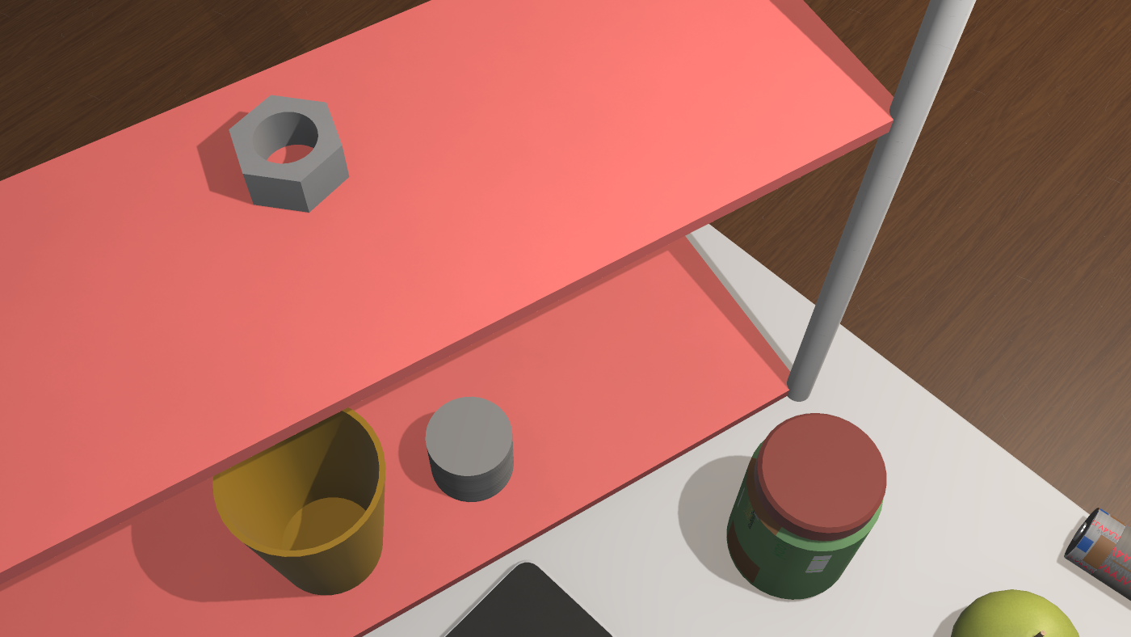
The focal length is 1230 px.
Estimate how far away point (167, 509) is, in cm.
67.6
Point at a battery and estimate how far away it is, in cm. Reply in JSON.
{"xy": [1103, 550], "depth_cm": 64.9}
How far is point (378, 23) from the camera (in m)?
0.53
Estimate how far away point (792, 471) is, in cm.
59.0
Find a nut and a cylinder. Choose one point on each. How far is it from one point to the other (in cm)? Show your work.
Nut: at (279, 132), depth ≈ 48.5 cm
Cylinder: at (470, 449), depth ≈ 65.6 cm
Difference across the image ≈ 15.5 cm
Depth difference = 65.6 - 48.5 = 17.1 cm
Total distance = √(difference across the image² + depth difference²) = √(15.5² + 17.1²) = 23.1 cm
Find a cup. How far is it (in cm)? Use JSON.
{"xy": [312, 504], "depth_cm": 67.5}
